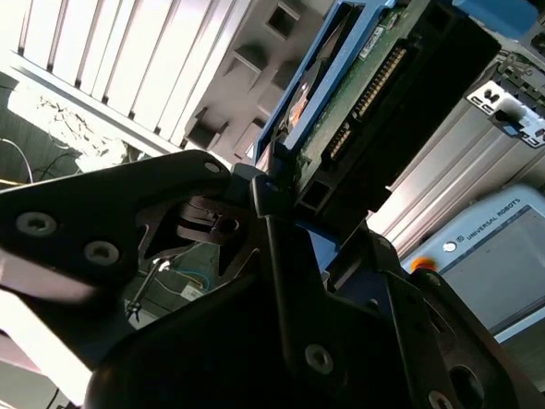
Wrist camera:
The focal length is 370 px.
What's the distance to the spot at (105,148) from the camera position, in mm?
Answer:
Approx. 1492 millimetres
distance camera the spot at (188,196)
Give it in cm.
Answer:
Approx. 10 centimetres
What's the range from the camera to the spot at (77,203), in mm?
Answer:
Approx. 78 millimetres
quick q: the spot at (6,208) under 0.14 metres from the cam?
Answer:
Yes
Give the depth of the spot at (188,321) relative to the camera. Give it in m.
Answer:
Approx. 0.07 metres
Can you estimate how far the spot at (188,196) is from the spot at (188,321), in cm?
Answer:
Approx. 4 centimetres
